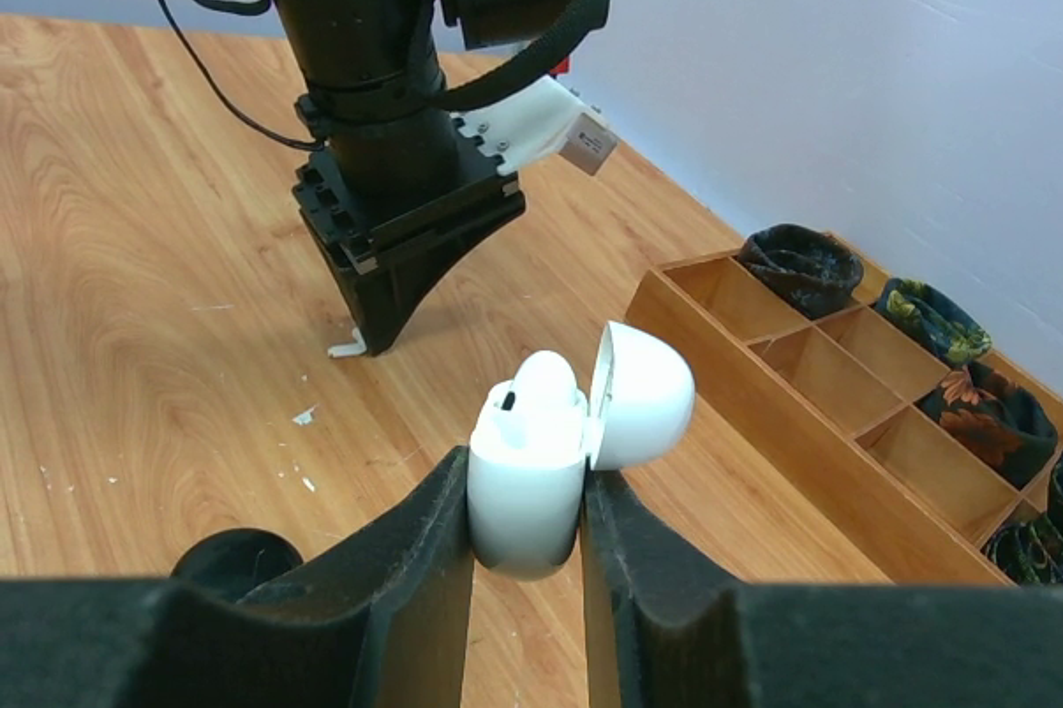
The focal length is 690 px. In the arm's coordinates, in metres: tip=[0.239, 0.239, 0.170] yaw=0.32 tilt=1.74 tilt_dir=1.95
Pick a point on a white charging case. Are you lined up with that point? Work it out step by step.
White charging case: pixel (535, 449)
Going straight down, the gripper lands at: (529, 464)
Gap right in the image ≈ -0.007 m
Gap up in the image ≈ -0.020 m (as if seen from straight overhead; perspective puts the point's pixel above the landing spot)
Image right, in the arm's axes = (cos(yaw), sin(yaw)) = (cos(0.32), sin(0.32)) = (0.949, 0.315)
Image up, in the arm's axes = (-sin(yaw), cos(yaw)) = (-0.315, 0.949)
Move = gap right × image right + gap up × image up = -0.007 × (0.949, 0.315) + (-0.020) × (-0.315, 0.949) = (0.000, -0.021) m
New position = tip + move = (0.239, 0.239) + (0.000, -0.021) = (0.239, 0.218) m
Distance to move = √(0.000² + (-0.021)²) = 0.021 m
Lined up (within 0.02 m)? 0.021 ≥ 0.02, so no
